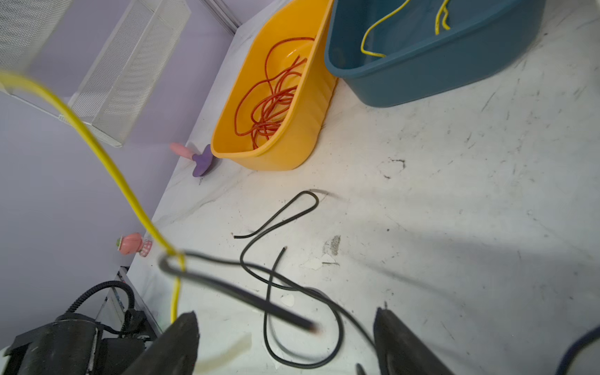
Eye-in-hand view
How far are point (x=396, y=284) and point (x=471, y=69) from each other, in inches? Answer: 6.5 inches
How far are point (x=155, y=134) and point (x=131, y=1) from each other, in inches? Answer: 11.2 inches
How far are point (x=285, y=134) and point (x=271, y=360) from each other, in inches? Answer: 8.1 inches
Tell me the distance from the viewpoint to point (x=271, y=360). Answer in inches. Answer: 8.6 inches
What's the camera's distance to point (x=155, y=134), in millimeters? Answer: 589 millimeters
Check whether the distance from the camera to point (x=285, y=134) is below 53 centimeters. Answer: Yes
